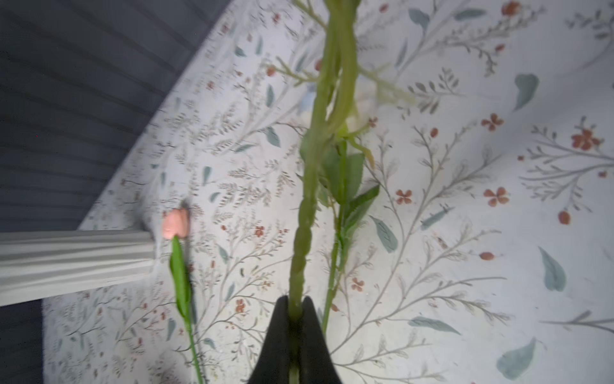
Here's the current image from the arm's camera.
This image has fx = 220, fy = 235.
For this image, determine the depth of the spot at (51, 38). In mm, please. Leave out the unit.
323

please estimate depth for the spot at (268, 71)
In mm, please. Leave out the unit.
298

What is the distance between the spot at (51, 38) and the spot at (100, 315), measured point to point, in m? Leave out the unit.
0.477

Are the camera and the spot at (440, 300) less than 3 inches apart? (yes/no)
no

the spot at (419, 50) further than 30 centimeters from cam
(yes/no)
no

